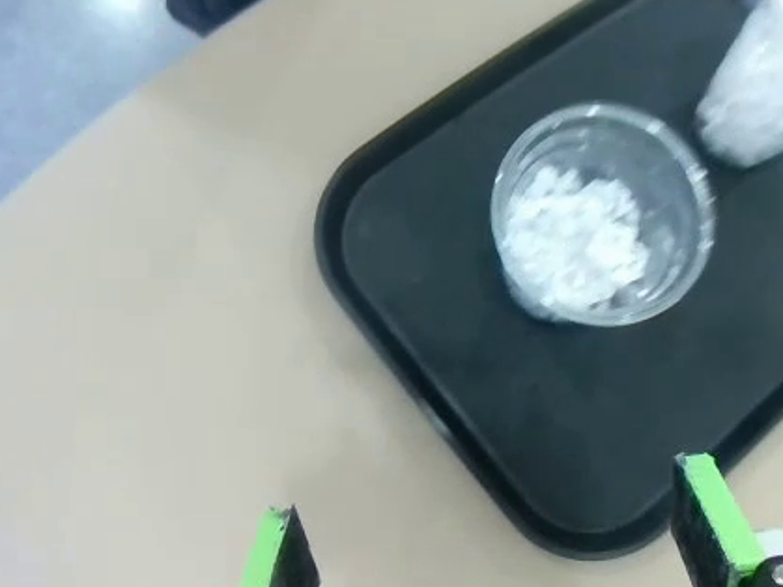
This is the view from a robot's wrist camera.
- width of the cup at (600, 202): 3.7 inches
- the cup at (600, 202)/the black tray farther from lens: the black tray
